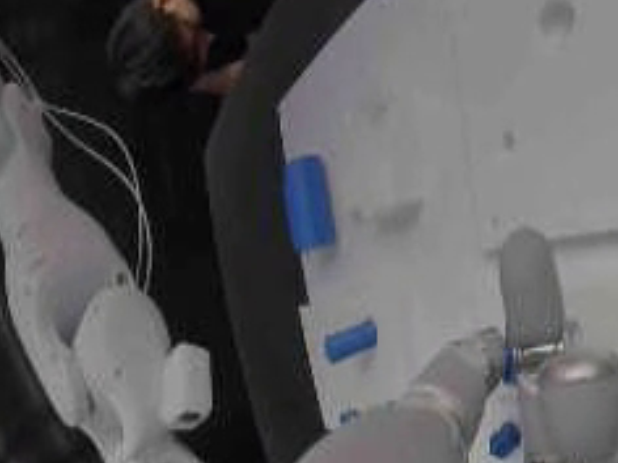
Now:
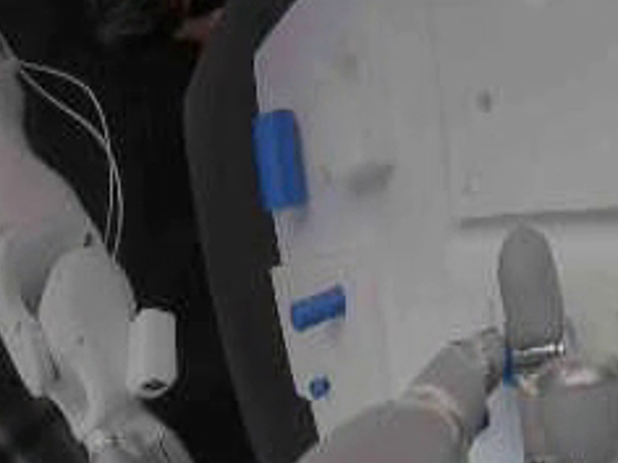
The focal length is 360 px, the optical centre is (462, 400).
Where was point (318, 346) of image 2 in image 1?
[349, 378]
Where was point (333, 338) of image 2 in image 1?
[365, 370]
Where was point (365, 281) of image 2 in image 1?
[395, 314]
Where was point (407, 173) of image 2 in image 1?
[435, 211]
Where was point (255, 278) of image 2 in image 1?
[284, 317]
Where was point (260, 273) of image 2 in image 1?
[290, 311]
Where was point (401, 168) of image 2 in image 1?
[430, 206]
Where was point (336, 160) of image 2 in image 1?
[366, 201]
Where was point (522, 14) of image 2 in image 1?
[538, 59]
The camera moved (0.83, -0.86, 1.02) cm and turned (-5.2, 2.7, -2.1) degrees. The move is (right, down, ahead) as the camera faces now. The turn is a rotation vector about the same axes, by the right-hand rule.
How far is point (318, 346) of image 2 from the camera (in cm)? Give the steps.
Same point in image 1: (349, 378)
Lens distortion: too large to triangulate
Estimated depth ≈ 27.3 cm
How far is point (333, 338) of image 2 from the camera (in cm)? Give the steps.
Same point in image 1: (365, 370)
Lens distortion: too large to triangulate
Estimated depth ≈ 25.5 cm
